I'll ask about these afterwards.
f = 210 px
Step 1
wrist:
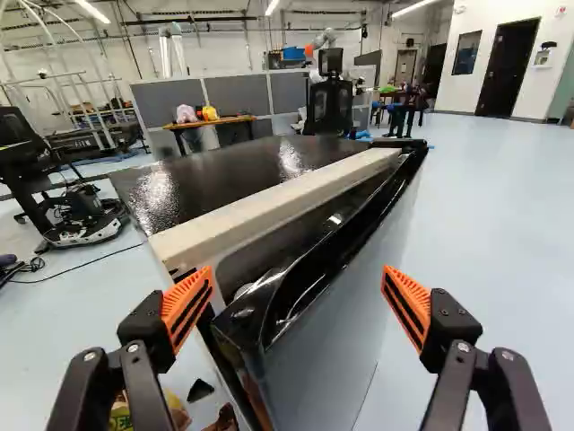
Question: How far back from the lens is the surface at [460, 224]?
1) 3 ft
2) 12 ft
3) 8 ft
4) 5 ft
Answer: 4

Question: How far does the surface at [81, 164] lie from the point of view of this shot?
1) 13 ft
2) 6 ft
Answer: 1

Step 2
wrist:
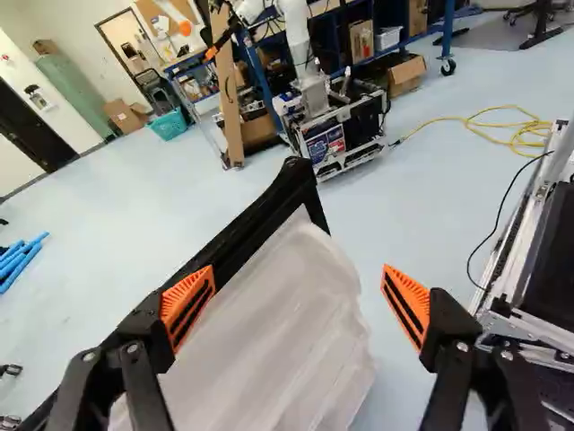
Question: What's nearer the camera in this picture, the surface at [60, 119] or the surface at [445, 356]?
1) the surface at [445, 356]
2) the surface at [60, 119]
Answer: 1

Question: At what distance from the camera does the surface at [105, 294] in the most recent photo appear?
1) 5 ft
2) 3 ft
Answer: 1

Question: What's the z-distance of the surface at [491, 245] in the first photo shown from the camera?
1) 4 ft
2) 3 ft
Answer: 1

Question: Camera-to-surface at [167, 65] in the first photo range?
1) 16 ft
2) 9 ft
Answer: 2

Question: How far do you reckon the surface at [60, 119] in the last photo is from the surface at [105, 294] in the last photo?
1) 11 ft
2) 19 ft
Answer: 2

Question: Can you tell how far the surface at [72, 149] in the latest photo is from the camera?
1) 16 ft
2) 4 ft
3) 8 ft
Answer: 1

